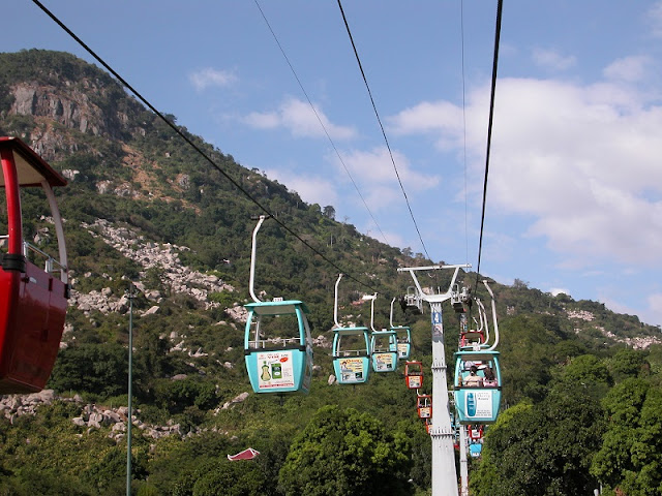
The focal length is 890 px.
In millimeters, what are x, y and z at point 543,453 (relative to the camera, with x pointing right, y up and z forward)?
(9283, -8967, 38938)

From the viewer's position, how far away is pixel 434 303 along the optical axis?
29.6 m

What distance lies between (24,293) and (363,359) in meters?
21.1

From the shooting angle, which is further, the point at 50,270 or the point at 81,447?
the point at 81,447

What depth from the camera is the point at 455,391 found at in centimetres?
2756

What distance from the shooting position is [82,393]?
76.3 metres

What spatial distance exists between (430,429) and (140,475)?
34.0 meters

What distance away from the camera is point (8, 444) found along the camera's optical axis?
6022 cm

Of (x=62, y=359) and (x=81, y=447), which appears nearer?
(x=81, y=447)

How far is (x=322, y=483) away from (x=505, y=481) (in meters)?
9.91

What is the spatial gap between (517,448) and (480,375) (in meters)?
13.4

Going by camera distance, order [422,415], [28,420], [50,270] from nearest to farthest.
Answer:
[50,270]
[422,415]
[28,420]

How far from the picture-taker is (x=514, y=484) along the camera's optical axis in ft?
131

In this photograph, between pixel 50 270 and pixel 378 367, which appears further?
pixel 378 367

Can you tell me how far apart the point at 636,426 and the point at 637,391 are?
55.6 inches

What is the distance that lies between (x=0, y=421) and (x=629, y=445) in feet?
154

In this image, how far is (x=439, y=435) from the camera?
1096 inches

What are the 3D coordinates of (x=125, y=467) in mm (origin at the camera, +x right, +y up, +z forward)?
(-12709, -13605, 55188)

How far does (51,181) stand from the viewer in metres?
9.18

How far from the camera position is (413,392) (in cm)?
7838

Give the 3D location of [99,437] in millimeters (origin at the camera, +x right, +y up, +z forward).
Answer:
(-16789, -13784, 64750)

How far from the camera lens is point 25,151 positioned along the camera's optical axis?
8414 millimetres

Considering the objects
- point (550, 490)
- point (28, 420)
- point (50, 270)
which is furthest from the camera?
point (28, 420)
